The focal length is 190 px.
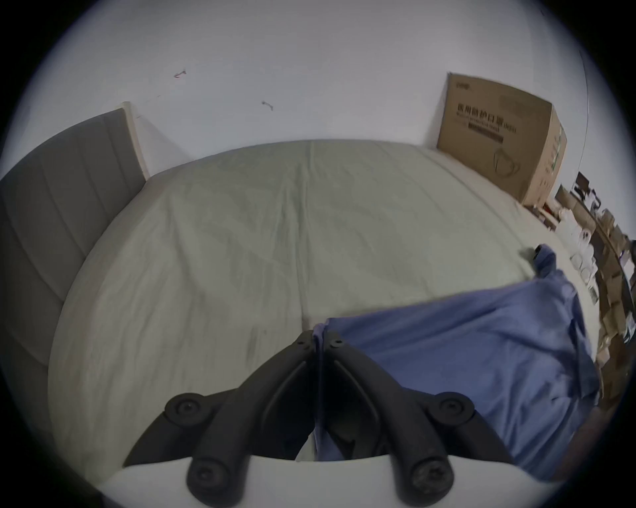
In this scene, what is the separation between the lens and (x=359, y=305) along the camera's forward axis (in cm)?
18.2

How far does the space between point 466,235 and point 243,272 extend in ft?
1.183

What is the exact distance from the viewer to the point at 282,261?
222 millimetres

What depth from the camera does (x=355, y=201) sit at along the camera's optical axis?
0.322 meters

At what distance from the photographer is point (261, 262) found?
221 mm

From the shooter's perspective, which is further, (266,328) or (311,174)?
(311,174)

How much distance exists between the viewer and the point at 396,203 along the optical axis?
0.324 m

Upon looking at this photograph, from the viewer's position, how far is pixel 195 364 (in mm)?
133

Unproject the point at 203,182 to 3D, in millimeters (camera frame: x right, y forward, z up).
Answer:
(-302, 412, 190)

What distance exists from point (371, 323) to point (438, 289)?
0.101 metres

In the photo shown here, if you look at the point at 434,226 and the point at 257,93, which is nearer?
the point at 434,226

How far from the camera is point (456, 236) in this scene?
0.264 m

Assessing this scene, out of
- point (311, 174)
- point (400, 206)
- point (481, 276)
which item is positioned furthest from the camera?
point (311, 174)

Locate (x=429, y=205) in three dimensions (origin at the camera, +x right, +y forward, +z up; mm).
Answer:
(223, 327, 98)

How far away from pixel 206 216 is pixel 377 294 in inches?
12.01

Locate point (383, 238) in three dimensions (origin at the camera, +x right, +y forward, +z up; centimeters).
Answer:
(9.1, 25.2, 2.2)

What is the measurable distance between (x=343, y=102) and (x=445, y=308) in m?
0.834

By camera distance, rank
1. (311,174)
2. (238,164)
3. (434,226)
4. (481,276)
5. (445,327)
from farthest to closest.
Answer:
(238,164) > (311,174) > (434,226) > (481,276) > (445,327)

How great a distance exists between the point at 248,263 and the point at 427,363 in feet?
0.736

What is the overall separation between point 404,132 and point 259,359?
106.9cm

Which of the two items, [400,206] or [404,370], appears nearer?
[404,370]

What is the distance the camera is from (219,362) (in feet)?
0.453

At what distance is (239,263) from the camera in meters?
0.220
